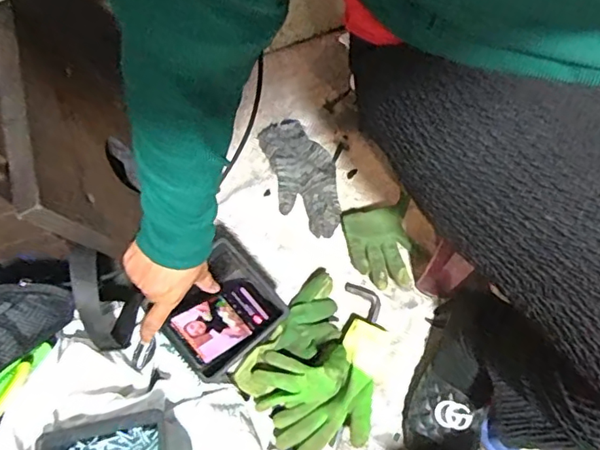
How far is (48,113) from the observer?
1.833ft

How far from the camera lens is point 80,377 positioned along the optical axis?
59.5 cm

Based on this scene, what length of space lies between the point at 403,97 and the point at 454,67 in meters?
0.045

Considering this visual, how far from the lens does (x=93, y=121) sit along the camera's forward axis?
0.662 meters

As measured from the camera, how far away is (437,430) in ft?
2.053

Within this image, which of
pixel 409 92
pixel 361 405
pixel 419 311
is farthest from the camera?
pixel 419 311

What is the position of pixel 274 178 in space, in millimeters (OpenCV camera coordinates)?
(-38, -71, 816)

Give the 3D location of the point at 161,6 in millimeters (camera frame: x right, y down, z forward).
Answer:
(-72, -115, 286)

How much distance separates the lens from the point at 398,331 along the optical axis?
71.9cm

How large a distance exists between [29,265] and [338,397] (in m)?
0.443

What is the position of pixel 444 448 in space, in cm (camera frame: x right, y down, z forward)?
(17.9, 27.6, 61.9)

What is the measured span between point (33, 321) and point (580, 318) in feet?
1.713

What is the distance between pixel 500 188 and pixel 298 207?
0.496 meters

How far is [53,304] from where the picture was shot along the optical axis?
0.583m

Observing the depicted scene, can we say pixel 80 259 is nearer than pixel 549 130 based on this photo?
No

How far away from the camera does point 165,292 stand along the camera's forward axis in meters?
0.571

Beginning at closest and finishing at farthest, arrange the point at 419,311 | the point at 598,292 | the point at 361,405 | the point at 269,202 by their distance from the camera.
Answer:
the point at 598,292, the point at 361,405, the point at 419,311, the point at 269,202

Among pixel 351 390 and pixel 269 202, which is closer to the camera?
pixel 351 390

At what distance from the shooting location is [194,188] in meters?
0.470

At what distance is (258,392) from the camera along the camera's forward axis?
0.696 meters

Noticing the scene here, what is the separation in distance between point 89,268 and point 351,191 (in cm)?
39.5

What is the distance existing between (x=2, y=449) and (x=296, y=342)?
33.5 centimetres

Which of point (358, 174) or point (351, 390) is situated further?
point (358, 174)
